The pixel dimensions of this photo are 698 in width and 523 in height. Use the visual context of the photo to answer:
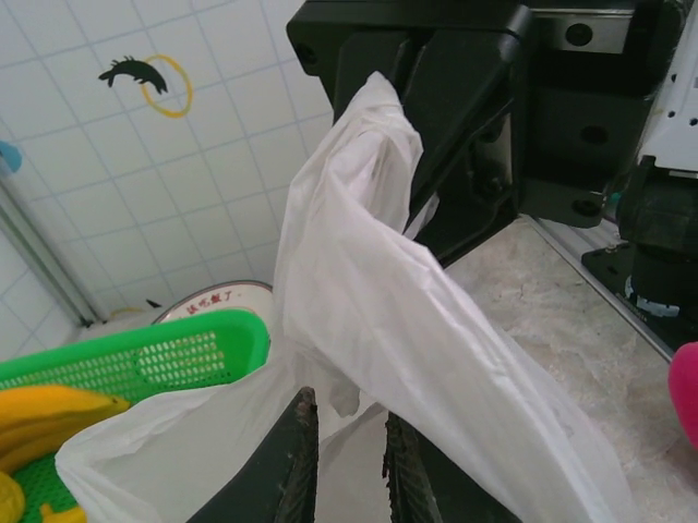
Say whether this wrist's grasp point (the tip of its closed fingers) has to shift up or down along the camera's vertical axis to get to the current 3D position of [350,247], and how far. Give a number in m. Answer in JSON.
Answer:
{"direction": "up", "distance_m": 0.036}

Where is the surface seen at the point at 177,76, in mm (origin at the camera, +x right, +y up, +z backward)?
(-230, 252, -572)

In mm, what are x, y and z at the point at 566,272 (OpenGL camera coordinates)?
(261, -11, -507)

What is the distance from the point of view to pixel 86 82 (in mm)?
564

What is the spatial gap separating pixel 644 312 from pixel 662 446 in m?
0.15

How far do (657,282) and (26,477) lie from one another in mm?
652

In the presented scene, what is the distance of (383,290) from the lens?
76mm

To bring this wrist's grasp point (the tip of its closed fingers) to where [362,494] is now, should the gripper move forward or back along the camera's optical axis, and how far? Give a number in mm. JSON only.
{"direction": "forward", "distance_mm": 248}

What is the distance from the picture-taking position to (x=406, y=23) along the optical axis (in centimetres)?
10.5

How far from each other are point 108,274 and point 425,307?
0.76 metres

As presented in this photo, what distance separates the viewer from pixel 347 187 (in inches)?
3.27

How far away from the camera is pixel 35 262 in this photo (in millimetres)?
657

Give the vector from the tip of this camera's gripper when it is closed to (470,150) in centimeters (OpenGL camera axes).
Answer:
(3.2, 6.3, -2.0)

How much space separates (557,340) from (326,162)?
0.41 m

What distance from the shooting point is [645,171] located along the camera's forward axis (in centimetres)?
35.7

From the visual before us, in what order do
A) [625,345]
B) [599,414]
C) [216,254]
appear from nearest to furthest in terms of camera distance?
1. [599,414]
2. [625,345]
3. [216,254]

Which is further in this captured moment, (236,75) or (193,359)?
(236,75)

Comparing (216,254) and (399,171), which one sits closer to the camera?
(399,171)

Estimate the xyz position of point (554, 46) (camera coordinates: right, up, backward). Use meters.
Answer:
(0.051, 0.054, -0.104)

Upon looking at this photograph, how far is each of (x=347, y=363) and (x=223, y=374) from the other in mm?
409

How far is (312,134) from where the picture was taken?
0.63 m

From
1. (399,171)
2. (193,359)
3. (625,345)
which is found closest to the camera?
(399,171)

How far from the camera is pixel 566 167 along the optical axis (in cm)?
12.5

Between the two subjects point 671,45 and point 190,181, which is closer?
point 671,45

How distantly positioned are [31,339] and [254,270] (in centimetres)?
34.4

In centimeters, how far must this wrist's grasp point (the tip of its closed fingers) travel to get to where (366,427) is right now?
32.2

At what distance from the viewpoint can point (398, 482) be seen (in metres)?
0.08
